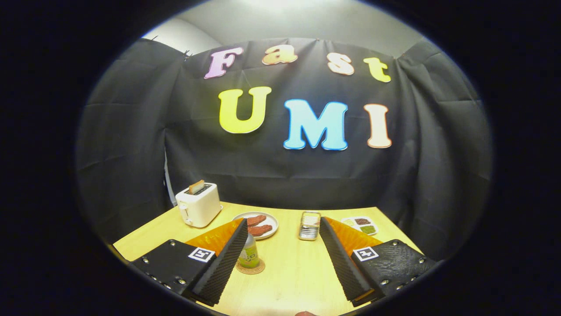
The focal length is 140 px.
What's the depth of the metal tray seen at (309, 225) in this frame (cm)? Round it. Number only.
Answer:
47
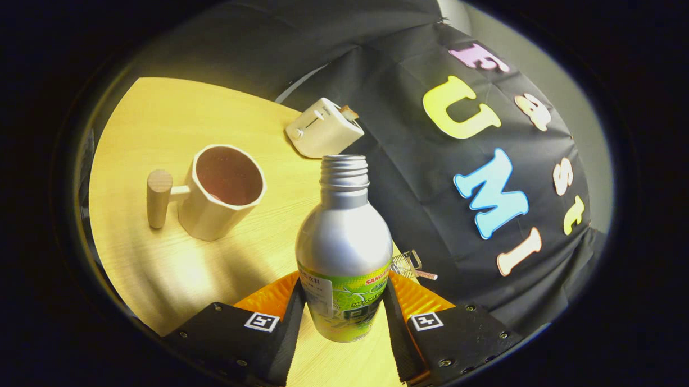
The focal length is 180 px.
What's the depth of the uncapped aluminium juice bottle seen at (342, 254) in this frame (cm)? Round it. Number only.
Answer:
9
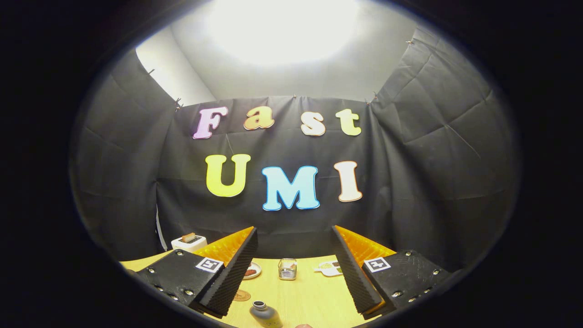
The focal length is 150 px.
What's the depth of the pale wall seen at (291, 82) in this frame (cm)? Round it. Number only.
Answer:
215
